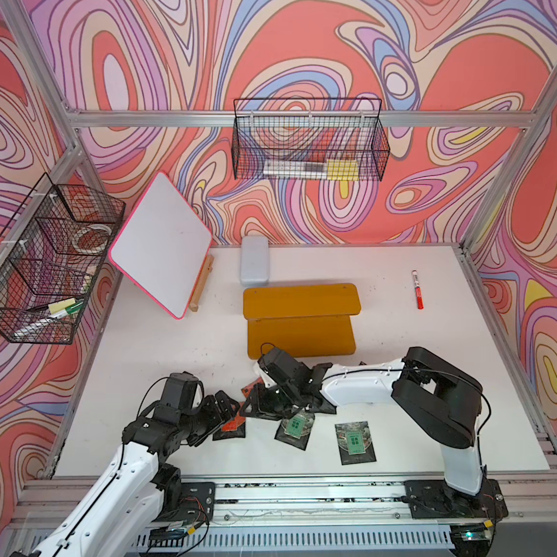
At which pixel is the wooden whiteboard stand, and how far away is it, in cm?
(207, 268), 109.0 cm
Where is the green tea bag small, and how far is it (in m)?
(295, 431), 0.836 m
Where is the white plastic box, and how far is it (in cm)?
(254, 248), 119.5 cm
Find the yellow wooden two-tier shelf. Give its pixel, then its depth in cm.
(306, 320), 102.7 cm
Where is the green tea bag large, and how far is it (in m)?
(355, 444), 0.821 m
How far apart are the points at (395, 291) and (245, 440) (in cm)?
62.0
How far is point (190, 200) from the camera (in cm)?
112.1
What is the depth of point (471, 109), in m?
0.92
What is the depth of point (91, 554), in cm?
44.9
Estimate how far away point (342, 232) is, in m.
1.23
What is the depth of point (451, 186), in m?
1.09
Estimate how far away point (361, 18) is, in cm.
77.3
